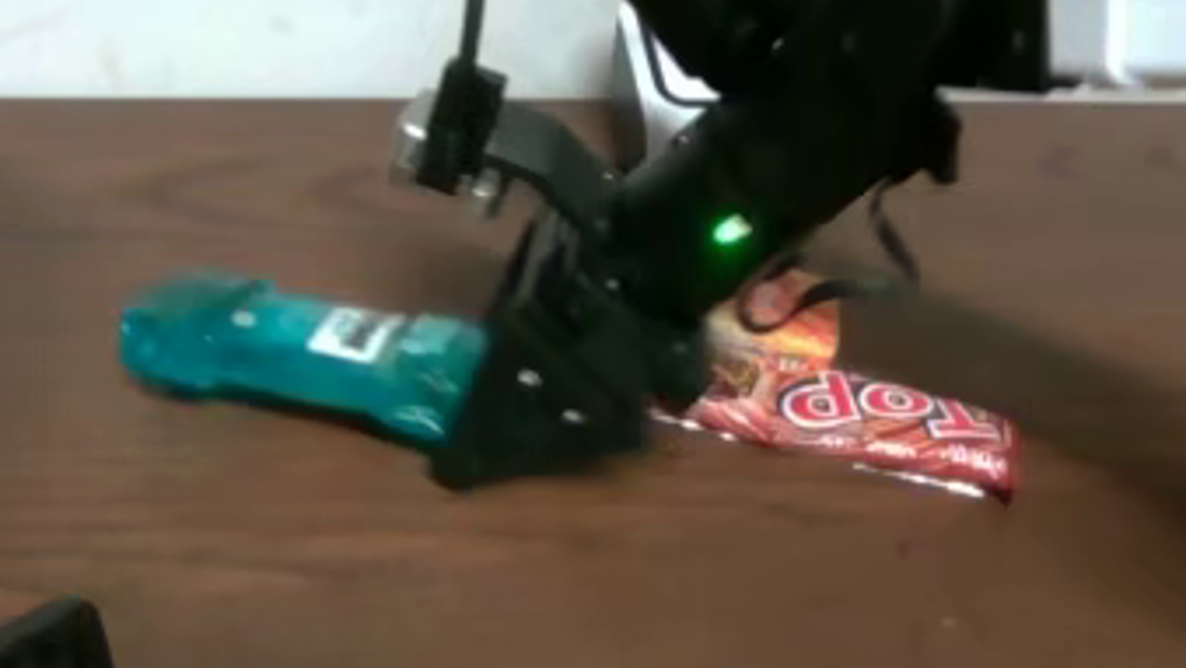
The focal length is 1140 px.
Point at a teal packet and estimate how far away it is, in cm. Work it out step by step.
Location: (225, 337)
Edge pixels: (125, 317), (468, 387)
Size in the image = √((468 - 125)² + (387 - 317)²) = 350 px
Actual size ≈ 13.5 cm
Distance = focal length × actual size / size in the image = 1140 × 13.5 / 350 = 44.0 cm
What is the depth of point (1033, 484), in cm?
47.1
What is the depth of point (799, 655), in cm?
38.5
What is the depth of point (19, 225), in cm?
51.4
